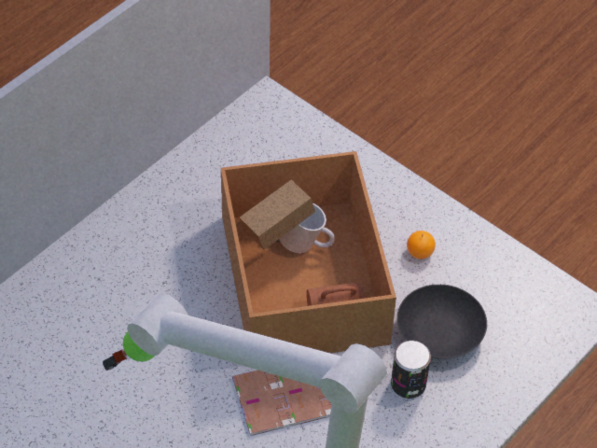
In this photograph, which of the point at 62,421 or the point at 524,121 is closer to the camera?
the point at 62,421

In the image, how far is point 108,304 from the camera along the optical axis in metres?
3.22

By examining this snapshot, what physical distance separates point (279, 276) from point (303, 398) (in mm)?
318

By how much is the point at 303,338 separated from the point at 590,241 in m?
1.56

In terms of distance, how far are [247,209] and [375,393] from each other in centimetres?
53.8

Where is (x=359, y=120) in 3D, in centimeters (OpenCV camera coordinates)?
(19.0, -32.1, 468.0)

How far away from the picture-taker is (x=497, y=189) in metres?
4.52

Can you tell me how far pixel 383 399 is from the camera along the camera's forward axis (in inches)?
121.51

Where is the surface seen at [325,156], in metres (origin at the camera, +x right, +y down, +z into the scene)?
(0.058, -0.147, 3.273)

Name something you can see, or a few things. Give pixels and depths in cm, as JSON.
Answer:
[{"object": "mug", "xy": [307, 233], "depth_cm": 323.9}, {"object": "bowl", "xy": [442, 320], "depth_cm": 320.9}]

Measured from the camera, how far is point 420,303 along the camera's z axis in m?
3.22

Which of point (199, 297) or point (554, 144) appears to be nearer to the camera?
point (199, 297)

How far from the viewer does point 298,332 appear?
3.07 metres

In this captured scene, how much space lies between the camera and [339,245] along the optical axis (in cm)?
333.1

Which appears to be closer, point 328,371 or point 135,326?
point 328,371

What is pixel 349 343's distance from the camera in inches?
123.54

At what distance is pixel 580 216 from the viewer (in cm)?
445.8

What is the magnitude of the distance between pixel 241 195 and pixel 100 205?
329 millimetres
